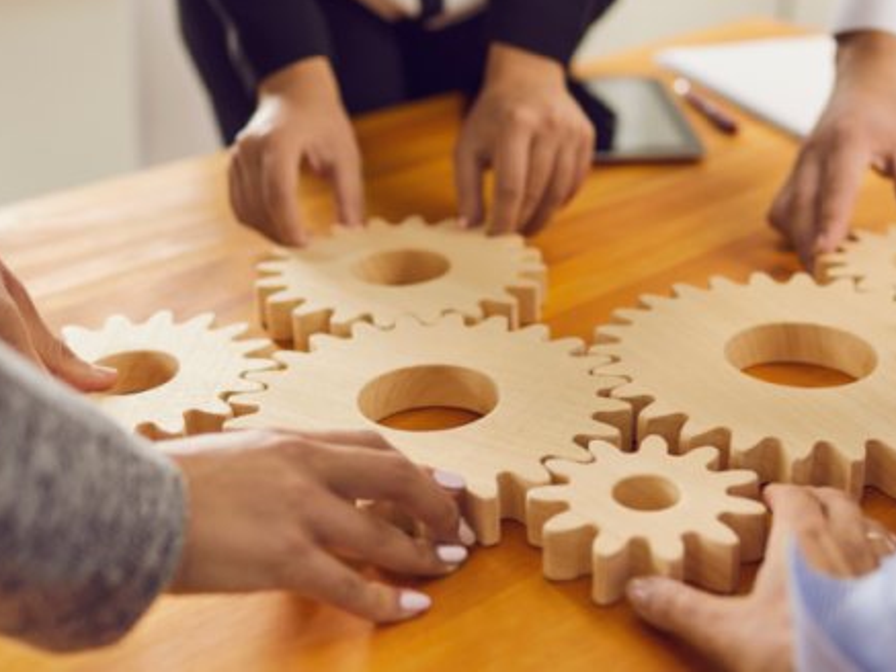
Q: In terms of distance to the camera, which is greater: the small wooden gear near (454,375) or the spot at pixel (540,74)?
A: spot at pixel (540,74)
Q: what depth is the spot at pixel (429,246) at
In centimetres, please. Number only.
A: 87.5
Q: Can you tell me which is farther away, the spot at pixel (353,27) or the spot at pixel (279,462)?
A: spot at pixel (353,27)
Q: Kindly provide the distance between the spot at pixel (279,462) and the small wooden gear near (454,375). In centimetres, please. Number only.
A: 16.8
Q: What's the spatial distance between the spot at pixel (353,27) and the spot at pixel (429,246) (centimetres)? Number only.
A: 28.8
